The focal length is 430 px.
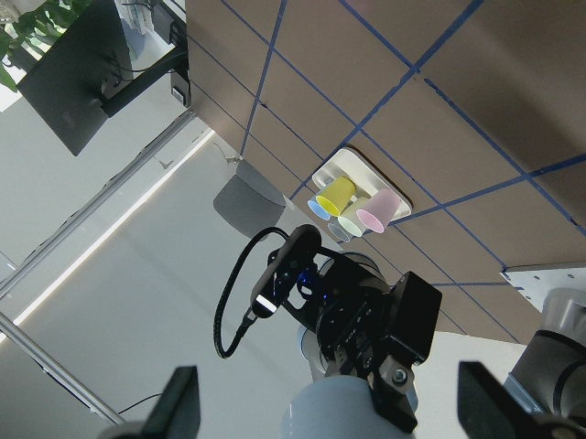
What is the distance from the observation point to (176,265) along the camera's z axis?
2610mm

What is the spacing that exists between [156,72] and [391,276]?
3.267 feet

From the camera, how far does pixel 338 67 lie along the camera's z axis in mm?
763

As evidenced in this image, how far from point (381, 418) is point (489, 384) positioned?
8.2 cm

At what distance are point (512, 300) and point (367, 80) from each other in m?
0.630

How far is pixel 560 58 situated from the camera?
1.562ft

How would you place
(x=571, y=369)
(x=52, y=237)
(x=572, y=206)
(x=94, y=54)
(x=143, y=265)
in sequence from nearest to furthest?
1. (x=572, y=206)
2. (x=571, y=369)
3. (x=94, y=54)
4. (x=52, y=237)
5. (x=143, y=265)

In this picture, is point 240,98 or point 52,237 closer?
point 240,98

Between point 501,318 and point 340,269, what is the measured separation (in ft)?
3.044

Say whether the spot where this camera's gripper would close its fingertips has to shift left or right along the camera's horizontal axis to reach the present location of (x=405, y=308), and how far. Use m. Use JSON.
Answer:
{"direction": "right", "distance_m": 0.056}

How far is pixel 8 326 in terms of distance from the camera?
1.367 m

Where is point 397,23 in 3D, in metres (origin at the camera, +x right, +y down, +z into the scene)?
(0.144, -0.275, 0.596)

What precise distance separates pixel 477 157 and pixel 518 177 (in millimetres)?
70

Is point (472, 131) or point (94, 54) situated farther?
point (94, 54)

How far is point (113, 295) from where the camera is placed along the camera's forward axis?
251.9cm

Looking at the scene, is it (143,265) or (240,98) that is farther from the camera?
(143,265)

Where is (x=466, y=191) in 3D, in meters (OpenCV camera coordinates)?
(0.318, -0.052, 0.790)

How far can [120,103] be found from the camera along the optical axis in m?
1.267

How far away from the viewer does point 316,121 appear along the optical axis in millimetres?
970

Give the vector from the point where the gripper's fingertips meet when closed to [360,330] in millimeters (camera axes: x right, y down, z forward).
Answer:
(32, 17, 126)

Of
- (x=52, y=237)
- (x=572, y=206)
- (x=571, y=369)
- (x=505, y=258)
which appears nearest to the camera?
(x=572, y=206)

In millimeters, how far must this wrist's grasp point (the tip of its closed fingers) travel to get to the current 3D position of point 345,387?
57

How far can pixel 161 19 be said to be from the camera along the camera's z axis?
1271mm

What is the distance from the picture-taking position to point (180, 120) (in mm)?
1548

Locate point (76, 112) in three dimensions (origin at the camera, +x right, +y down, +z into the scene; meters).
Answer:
(-0.622, -0.304, 1.211)

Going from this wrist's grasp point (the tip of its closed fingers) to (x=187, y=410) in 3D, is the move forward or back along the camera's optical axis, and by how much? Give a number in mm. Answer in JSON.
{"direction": "back", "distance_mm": 30}

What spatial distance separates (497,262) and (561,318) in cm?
17.7
